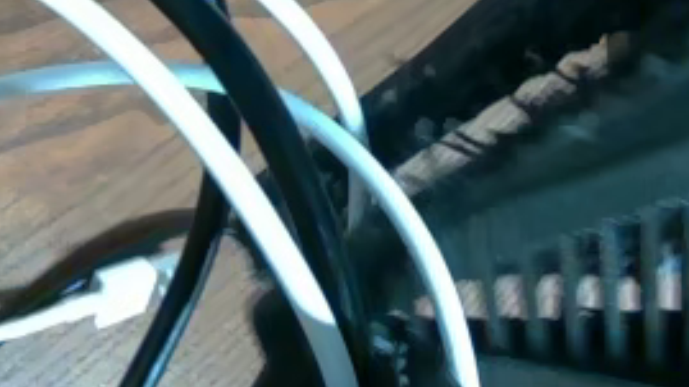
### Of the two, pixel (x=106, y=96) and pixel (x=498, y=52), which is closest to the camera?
pixel (x=498, y=52)

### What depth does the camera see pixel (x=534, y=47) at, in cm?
11.2 centimeters

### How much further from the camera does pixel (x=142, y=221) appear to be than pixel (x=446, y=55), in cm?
10.1 centimeters

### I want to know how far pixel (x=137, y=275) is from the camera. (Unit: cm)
20.7 centimeters

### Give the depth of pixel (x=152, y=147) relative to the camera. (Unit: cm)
21.6 centimeters

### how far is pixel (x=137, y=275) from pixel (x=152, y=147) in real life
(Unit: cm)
3.3 centimeters

